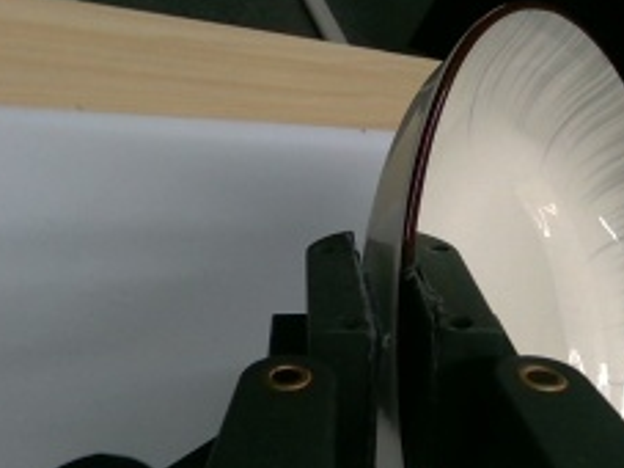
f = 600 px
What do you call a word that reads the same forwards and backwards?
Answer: A palindrome
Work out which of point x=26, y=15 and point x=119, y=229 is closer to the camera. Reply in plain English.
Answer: That would be point x=119, y=229.
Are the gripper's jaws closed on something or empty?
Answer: Closed on something
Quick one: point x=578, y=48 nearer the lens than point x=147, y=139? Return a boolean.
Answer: true
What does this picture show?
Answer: A black gripper holds a shiny, pale round dish with a dark reddish-brown rim on its edge, above a white surface with a strip of light wood behind it.
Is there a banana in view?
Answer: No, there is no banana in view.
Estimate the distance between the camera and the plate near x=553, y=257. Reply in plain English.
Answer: It's roughly 19.9 centimeters from the lens.
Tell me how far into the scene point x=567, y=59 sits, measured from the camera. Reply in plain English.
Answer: I'd say 18.0 centimeters.
